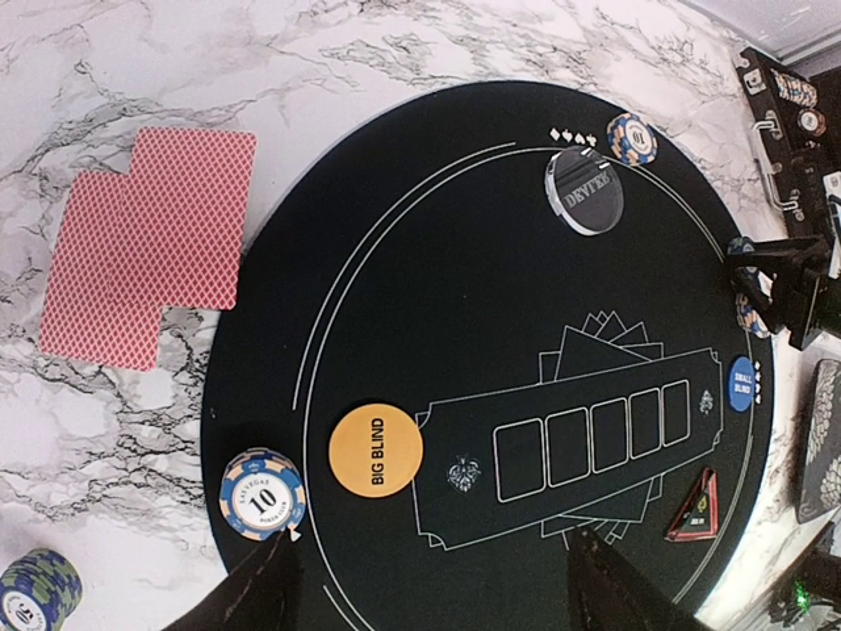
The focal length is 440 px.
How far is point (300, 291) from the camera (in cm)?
21.2
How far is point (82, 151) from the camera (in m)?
0.176
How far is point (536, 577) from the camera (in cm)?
24.8
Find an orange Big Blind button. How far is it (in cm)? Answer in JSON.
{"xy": [375, 443], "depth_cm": 21.7}
